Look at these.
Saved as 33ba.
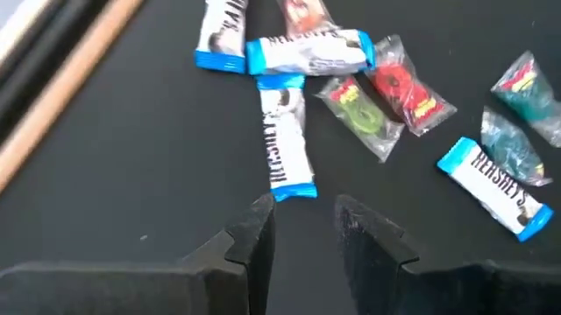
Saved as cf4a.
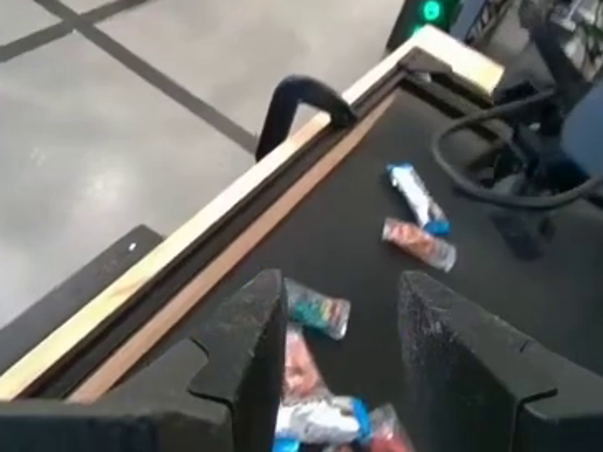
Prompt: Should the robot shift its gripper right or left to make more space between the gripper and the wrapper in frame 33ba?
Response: left

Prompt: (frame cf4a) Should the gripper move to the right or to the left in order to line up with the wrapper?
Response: right

